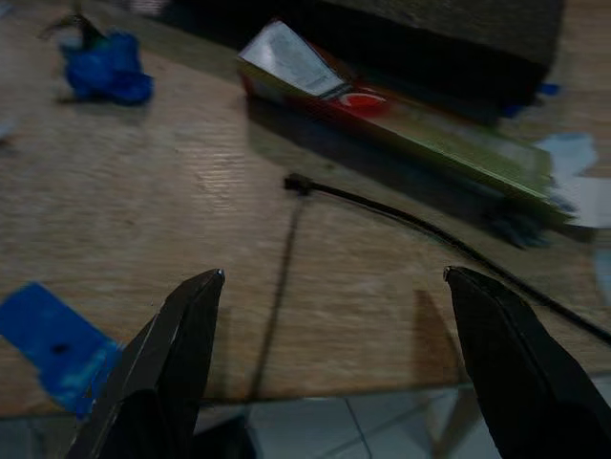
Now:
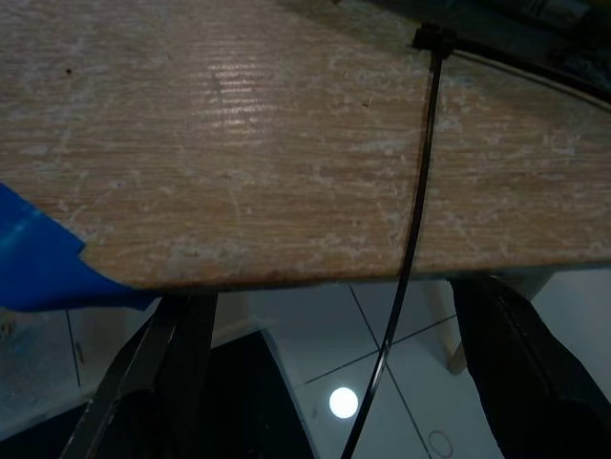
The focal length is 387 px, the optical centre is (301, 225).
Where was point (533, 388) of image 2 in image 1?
on the gripper
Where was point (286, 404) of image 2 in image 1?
out of view
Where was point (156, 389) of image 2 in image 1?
on the gripper
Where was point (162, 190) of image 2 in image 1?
hidden
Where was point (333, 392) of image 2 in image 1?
out of view
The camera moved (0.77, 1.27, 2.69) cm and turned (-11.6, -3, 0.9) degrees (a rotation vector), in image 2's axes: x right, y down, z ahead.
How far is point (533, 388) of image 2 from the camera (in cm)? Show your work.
Same point in image 1: it moves with the camera, so can't triangulate
Depth by eye ≈ 6.9 cm
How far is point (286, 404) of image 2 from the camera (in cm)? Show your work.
Same point in image 1: out of view, so can't triangulate
Depth by eye ≈ 73.4 cm
